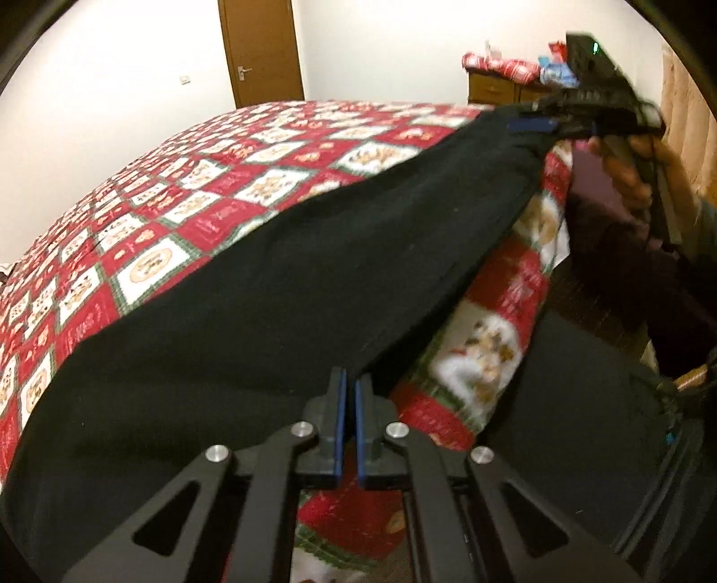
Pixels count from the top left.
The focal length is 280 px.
* **the wooden dresser at 498,91 z distance from camera:** 105 centimeters
* **the black pants at 278,278 z distance from camera:** 17 centimeters
* **the bed at 188,192 z distance from camera:** 35 centimeters
* **the surface at 204,184 z distance from camera:** 36 centimeters
